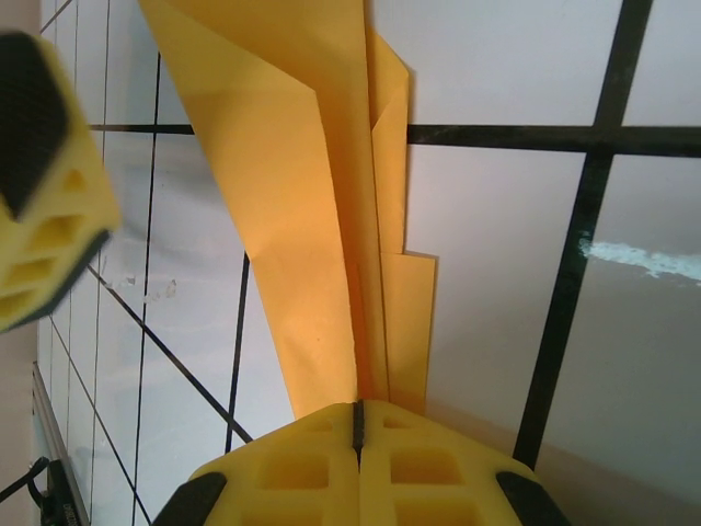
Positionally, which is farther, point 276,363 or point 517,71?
point 276,363

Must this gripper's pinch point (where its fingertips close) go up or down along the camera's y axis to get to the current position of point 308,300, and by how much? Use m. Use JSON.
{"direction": "up", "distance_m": 0.026}

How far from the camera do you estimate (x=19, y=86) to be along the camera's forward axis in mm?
62

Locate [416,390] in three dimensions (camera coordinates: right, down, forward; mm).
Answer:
(14, 26, 90)

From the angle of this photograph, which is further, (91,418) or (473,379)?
(91,418)

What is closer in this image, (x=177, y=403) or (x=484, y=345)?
(x=484, y=345)

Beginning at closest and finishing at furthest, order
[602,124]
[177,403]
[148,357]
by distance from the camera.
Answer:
[602,124], [177,403], [148,357]

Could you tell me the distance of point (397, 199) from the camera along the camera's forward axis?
9.0 centimetres

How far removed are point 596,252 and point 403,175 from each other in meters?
0.040

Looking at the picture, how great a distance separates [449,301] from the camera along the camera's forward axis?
8.4 centimetres

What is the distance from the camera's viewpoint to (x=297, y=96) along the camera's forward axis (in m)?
0.094

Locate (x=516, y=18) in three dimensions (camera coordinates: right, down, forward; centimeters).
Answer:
(2.8, -4.2, 7.3)

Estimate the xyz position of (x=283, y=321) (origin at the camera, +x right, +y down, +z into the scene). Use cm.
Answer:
(-1.8, 1.4, 11.6)

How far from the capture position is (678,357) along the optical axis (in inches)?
2.25

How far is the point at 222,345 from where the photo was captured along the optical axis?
6.18 inches

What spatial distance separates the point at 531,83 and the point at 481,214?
0.023 metres

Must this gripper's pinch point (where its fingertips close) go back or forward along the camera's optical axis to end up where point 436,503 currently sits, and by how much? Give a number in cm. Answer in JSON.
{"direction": "back", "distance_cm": 3.6}

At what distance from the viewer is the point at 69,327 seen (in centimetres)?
38.4

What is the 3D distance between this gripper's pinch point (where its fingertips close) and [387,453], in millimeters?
25

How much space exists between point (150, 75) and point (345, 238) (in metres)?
0.174

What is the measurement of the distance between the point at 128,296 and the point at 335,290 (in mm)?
193

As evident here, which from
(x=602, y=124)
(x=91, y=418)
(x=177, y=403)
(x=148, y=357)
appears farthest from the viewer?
(x=91, y=418)

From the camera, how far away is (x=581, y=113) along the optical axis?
0.215 feet

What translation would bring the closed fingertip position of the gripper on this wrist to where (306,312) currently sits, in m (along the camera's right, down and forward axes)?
(-0.013, -0.023, 0.014)

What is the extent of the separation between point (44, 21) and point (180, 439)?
49.4 cm

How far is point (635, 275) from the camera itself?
0.061 m

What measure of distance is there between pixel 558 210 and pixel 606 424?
33mm
